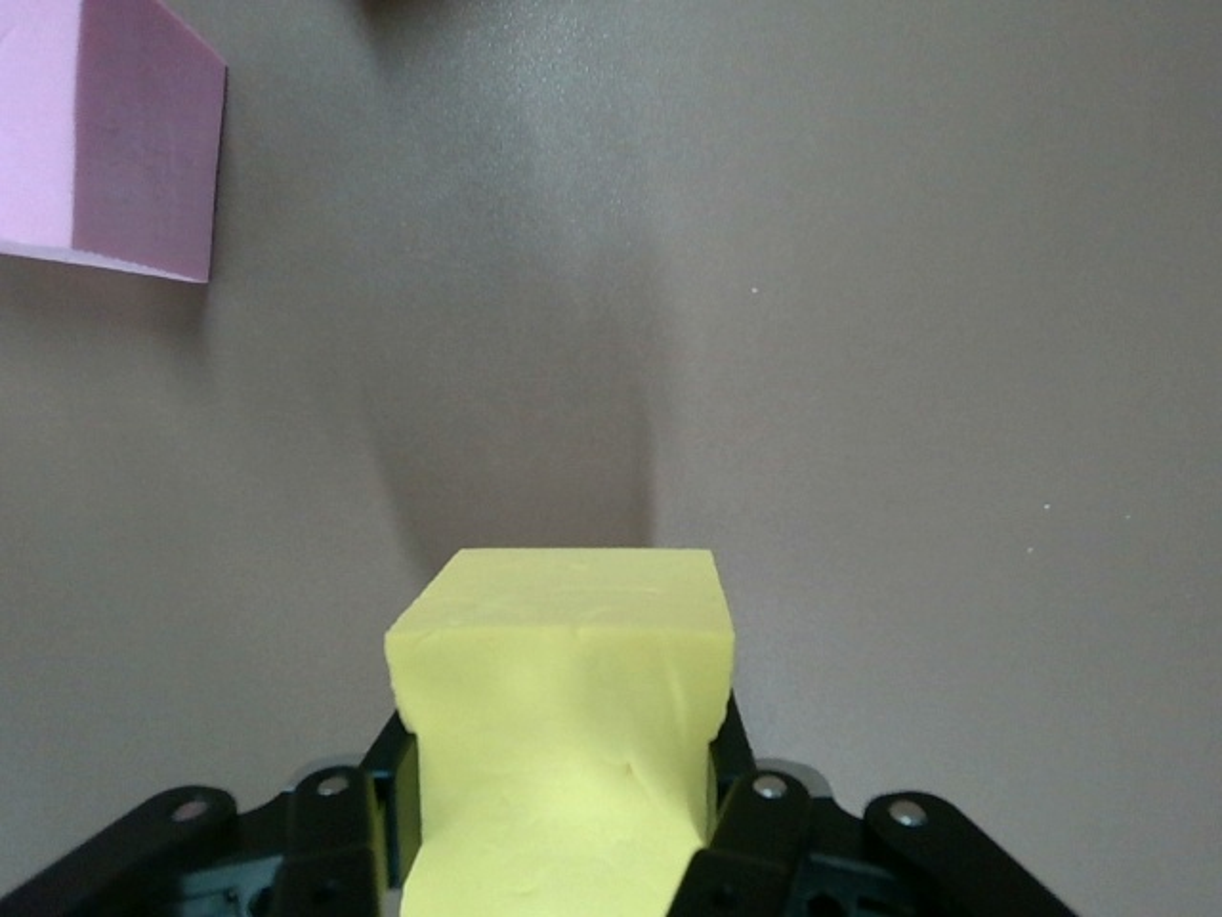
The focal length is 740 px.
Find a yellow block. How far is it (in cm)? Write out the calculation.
Location: (562, 677)
Edges: (417, 732), (715, 732)
Size in the image = 715 − 417 = 298 px
Physical size ≈ 5.5 cm
Depth = focal length × physical size / size in the image = 740 × 5.5 / 298 = 13.7 cm
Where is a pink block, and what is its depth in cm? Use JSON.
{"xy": [111, 90], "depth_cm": 15.7}
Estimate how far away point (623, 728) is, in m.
0.136
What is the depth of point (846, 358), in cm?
22.7
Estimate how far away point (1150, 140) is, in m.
0.224
